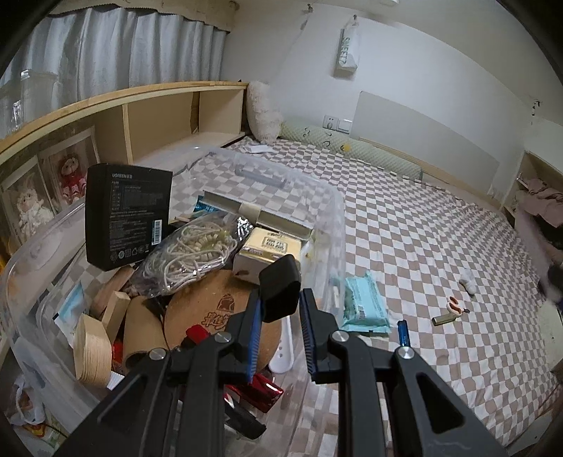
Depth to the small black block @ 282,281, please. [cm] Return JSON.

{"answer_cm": 10.9}

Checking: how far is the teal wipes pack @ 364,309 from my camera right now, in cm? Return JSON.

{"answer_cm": 33.8}

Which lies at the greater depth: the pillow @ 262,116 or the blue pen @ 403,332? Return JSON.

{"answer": "pillow"}

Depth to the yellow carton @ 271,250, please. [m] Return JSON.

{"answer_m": 0.186}

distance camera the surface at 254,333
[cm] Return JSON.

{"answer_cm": 8.4}

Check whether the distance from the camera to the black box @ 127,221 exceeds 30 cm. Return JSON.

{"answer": false}

